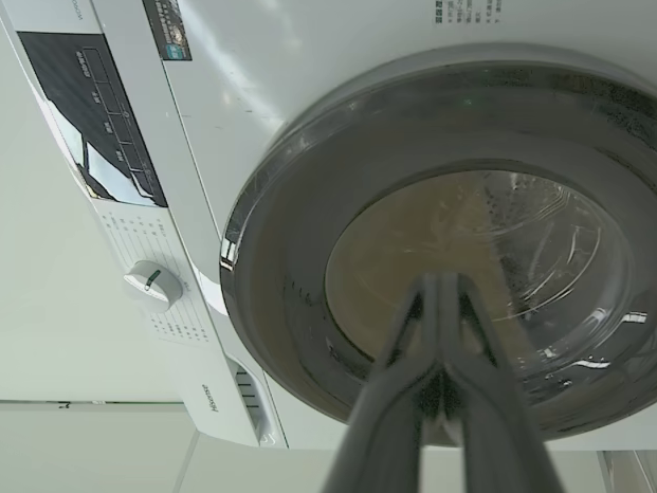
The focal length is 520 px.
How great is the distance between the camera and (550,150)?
0.36 m

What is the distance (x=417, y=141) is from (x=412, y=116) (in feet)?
0.08

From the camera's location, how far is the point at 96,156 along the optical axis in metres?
0.50

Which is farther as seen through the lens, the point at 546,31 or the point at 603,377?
the point at 603,377

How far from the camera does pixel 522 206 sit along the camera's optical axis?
18.62 inches

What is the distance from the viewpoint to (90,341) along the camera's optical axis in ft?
4.72

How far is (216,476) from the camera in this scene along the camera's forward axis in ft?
4.29

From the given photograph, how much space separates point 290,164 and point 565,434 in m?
0.46

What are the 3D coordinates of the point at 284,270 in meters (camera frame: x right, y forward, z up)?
(-0.038, 0.481, -0.021)

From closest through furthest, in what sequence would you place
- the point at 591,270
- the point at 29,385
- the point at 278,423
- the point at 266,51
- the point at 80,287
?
the point at 266,51
the point at 591,270
the point at 278,423
the point at 80,287
the point at 29,385

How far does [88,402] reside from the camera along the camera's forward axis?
1.60 meters

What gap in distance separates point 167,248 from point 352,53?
0.28m

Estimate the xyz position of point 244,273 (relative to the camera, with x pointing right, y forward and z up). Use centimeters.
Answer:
(-7.0, 47.6, -2.3)

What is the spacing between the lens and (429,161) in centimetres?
38.7

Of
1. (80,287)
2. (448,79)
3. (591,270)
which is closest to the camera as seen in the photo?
(448,79)

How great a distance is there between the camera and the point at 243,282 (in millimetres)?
484

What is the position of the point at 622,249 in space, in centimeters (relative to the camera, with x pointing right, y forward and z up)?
(27.1, 44.6, -0.2)

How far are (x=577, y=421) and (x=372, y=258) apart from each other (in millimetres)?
314

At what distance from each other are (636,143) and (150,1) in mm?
355

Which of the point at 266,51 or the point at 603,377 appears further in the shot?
the point at 603,377

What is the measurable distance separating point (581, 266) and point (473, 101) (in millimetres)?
263

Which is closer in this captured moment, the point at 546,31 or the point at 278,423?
the point at 546,31

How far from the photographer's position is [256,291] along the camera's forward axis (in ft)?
1.61
